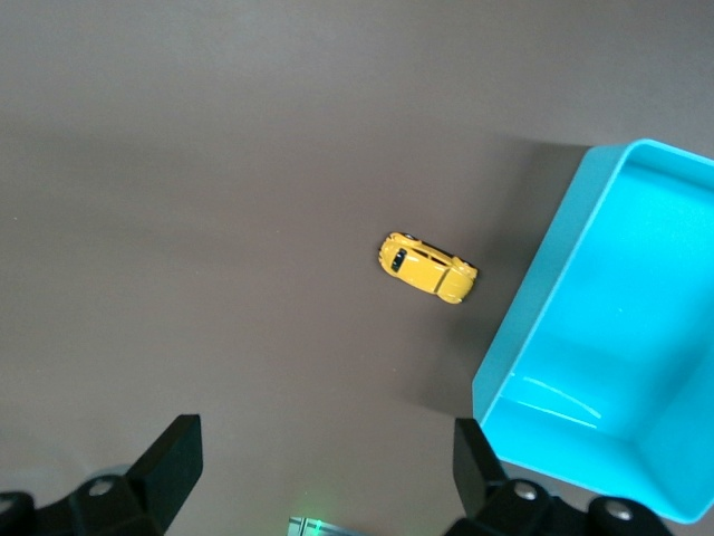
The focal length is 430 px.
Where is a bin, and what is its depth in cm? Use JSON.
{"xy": [591, 367], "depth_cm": 49.3}
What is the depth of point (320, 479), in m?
0.600
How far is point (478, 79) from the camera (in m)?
0.413
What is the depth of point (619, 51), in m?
0.391
